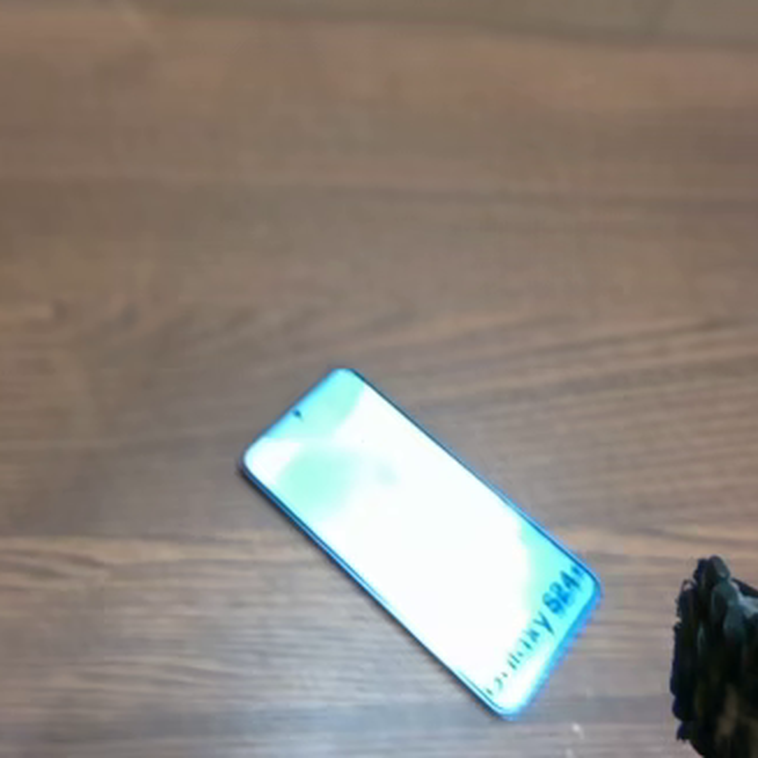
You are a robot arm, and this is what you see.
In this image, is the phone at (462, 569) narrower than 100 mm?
yep
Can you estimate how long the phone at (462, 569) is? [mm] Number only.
159
